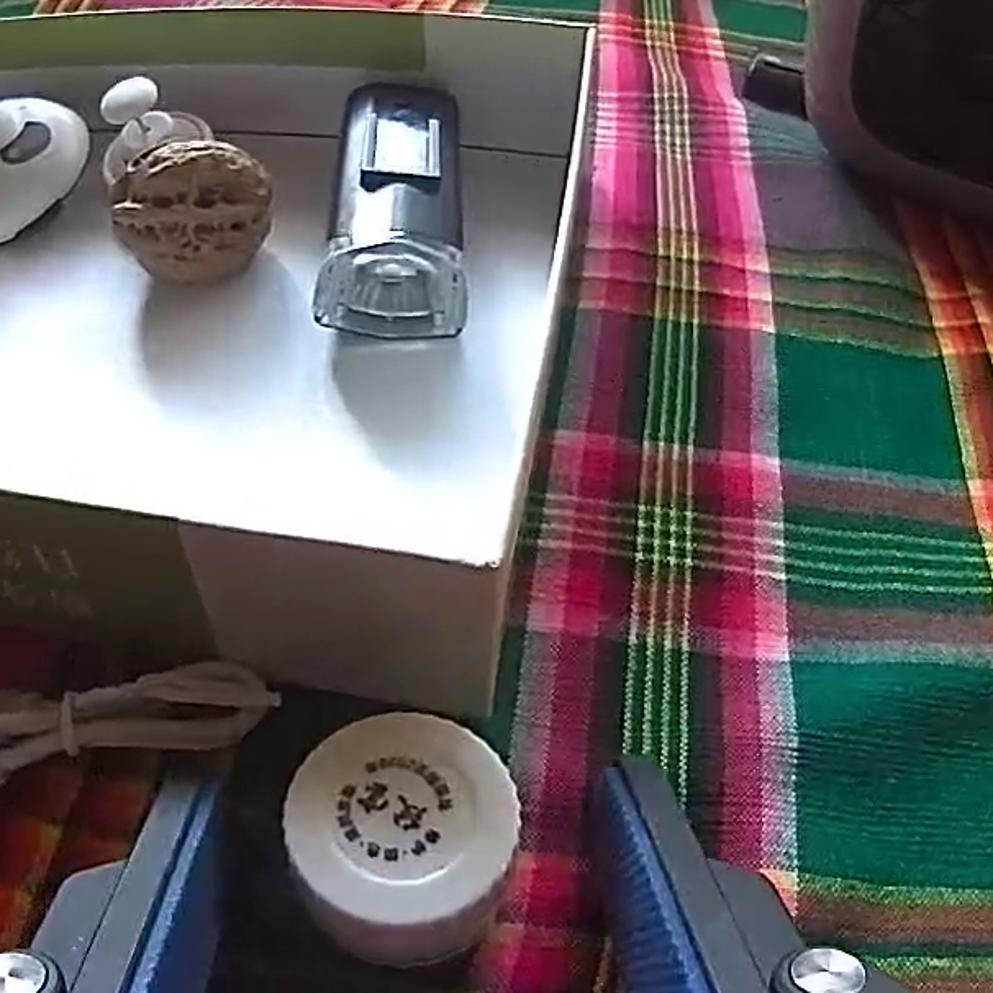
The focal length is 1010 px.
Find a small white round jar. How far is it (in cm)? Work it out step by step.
Location: (407, 841)
Edge pixels: (360, 958), (433, 716)
Span in the image = √((433 − 360)² + (958 − 716)²) = 253 px
True span ≈ 3.0 cm
Distance = focal length × true span ÷ span in the image = 1010 × 3.0 ÷ 253 = 12.0 cm
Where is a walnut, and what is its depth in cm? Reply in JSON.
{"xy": [194, 207], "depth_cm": 18.0}
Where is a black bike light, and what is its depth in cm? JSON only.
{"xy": [395, 207], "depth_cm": 17.4}
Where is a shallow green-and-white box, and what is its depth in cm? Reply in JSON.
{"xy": [346, 561], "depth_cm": 11.4}
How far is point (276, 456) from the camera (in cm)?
16.8
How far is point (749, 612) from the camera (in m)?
0.146
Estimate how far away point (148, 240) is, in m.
0.183
